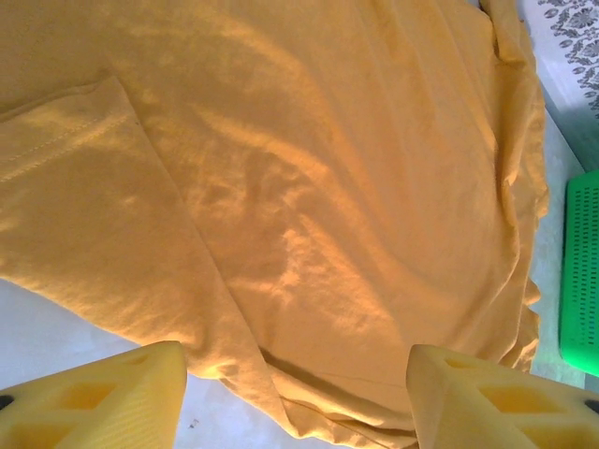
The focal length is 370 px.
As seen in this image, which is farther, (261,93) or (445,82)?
(445,82)

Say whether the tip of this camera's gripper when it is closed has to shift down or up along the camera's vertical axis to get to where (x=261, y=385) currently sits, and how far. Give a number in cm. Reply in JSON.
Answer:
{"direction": "down", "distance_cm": 6.7}

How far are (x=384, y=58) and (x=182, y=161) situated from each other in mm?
218

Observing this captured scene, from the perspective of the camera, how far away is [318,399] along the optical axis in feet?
0.840

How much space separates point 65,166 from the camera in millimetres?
175

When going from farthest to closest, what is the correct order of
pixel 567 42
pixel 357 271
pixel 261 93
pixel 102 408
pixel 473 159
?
1. pixel 567 42
2. pixel 473 159
3. pixel 357 271
4. pixel 261 93
5. pixel 102 408

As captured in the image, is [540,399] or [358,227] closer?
[540,399]

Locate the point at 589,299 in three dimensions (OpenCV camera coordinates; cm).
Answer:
(43.6, 10.6, 53.7)

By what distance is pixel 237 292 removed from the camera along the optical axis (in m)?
0.227

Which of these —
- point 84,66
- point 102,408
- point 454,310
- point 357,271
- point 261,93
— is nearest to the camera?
point 102,408

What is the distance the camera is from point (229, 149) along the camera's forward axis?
0.230 meters

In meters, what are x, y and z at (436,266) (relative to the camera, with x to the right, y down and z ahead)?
(0.141, 0.038, 0.360)

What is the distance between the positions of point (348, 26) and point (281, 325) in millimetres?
243

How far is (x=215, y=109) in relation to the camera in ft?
0.739

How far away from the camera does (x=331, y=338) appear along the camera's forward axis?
0.892 feet

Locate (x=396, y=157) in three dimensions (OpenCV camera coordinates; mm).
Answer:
(93, -63, 333)

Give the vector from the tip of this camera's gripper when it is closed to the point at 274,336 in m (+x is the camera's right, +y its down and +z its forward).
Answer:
(-0.013, 0.037, 0.148)

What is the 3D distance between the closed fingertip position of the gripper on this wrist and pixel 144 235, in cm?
13.1

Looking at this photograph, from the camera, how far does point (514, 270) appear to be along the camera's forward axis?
0.459 m

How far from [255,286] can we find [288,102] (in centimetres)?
13.0

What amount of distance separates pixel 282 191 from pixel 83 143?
121 mm

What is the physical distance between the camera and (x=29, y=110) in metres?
0.167

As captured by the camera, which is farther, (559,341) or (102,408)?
(559,341)

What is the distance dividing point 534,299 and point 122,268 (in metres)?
0.524

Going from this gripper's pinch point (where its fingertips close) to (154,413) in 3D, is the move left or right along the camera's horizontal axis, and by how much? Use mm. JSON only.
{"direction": "left", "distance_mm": 30}

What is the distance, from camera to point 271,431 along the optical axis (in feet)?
0.789

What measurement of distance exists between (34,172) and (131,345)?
0.096 meters
